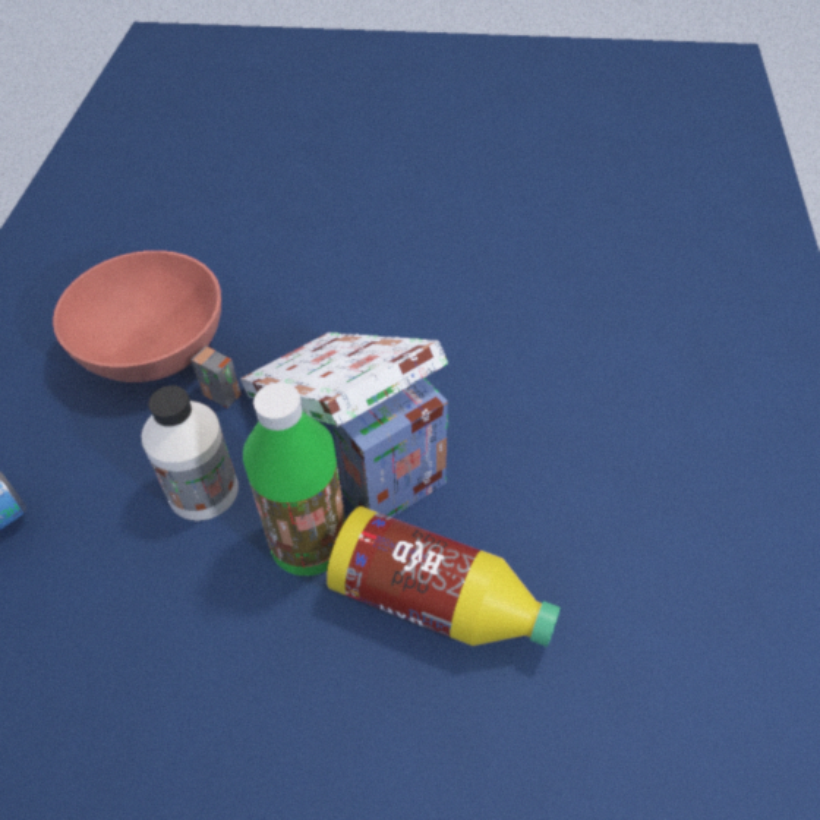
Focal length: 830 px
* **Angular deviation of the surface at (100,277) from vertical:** 13°
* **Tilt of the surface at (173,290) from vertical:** 37°
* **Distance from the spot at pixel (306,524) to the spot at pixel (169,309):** 35.2 cm
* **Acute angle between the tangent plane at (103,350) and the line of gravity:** 53°
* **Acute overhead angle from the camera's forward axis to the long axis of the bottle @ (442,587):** 65°
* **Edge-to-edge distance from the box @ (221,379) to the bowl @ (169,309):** 0.6 cm
